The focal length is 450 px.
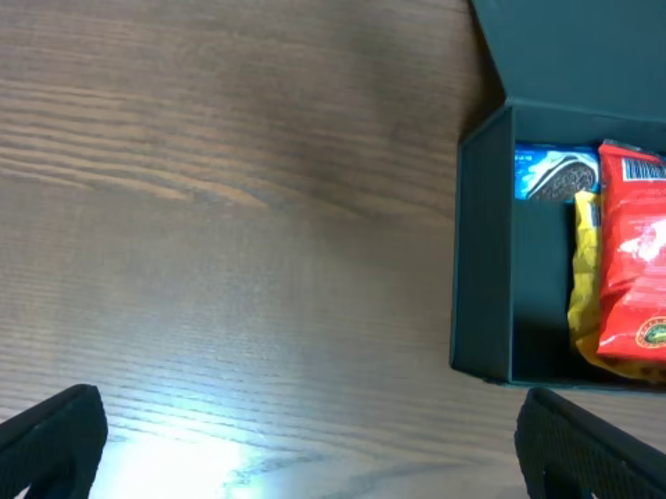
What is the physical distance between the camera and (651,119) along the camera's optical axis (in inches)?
12.33

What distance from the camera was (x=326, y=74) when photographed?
1.226ft

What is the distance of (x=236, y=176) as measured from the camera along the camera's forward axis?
0.352 meters

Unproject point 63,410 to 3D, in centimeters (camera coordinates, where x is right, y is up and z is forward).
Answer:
(-4.9, -2.9, 7.8)

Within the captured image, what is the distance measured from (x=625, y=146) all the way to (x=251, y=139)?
10.84 inches

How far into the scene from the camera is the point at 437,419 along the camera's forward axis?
13.67 inches

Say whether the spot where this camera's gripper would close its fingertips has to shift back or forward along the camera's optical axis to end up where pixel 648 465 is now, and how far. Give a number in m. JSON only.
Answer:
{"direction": "back", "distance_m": 0.030}

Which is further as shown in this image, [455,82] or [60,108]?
[455,82]

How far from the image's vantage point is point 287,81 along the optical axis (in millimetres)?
368

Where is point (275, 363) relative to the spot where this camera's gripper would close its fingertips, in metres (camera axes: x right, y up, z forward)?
(-0.037, -0.052, 0.242)

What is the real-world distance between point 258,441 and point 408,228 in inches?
7.85

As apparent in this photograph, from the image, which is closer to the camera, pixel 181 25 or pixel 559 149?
pixel 559 149

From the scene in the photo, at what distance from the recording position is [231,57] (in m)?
0.365

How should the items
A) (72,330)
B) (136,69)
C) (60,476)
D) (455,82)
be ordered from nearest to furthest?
(60,476)
(72,330)
(136,69)
(455,82)

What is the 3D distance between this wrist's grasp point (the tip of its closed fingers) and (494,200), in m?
0.255

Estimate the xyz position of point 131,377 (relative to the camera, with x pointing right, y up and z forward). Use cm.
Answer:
(-14.9, -9.4, 32.2)

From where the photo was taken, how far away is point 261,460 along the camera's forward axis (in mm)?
326

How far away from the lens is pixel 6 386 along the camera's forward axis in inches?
12.17

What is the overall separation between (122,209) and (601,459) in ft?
1.116

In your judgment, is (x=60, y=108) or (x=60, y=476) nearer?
(x=60, y=476)

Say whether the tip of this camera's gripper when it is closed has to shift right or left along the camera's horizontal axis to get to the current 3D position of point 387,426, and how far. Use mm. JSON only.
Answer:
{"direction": "right", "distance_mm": 47}

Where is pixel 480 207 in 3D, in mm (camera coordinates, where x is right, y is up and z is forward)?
(105, 30, 330)

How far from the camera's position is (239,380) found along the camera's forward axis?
0.332m

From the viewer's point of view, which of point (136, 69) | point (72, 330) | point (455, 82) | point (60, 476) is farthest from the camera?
point (455, 82)

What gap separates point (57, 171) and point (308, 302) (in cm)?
21.9

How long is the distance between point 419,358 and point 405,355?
0.44 inches

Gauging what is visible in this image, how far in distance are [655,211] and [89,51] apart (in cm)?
43.3
